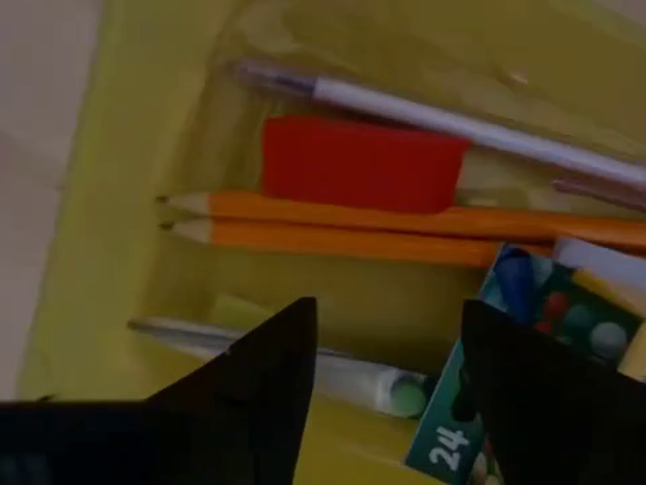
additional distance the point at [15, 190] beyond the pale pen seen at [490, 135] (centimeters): 2.0
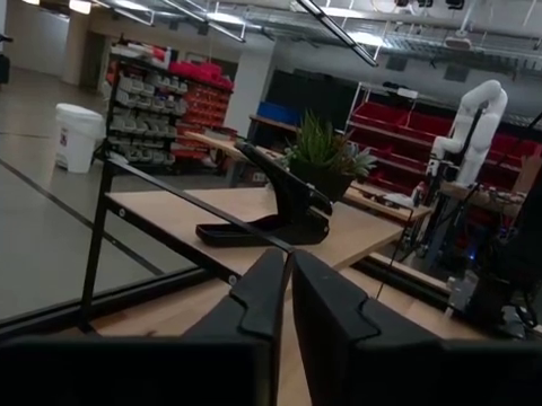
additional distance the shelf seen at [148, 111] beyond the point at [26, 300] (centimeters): 244.6
